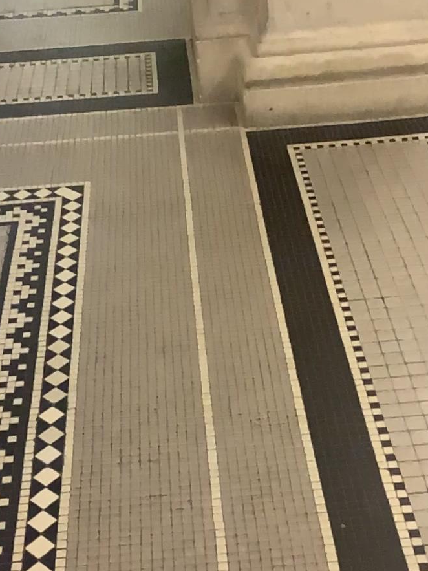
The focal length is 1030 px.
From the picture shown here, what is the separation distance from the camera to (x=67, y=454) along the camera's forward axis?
7.05 feet

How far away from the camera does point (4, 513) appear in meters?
2.01

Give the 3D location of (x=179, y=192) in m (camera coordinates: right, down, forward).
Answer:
(-0.10, -0.28, 3.07)

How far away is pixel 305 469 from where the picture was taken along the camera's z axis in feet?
6.82

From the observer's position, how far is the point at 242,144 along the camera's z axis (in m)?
3.33

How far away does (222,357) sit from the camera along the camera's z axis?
239 centimetres

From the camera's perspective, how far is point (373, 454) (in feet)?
6.89

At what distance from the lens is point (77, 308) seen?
2579 mm

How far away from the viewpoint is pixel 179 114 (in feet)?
11.5

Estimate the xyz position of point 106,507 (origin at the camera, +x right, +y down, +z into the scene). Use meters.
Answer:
(-0.21, 0.44, 2.02)

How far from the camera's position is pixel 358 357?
2357mm

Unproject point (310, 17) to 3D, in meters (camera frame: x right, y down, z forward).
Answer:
(0.30, -0.85, 3.28)
